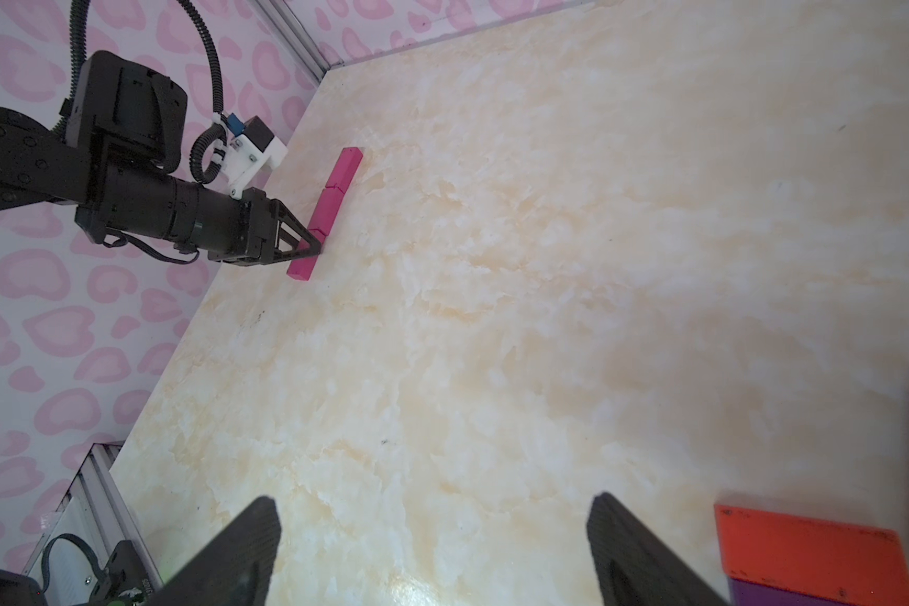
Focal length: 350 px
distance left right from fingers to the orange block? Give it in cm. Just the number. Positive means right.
+17.6
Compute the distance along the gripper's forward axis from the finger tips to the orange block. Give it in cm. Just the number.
3.6
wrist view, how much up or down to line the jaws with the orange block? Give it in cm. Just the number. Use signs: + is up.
-7.6
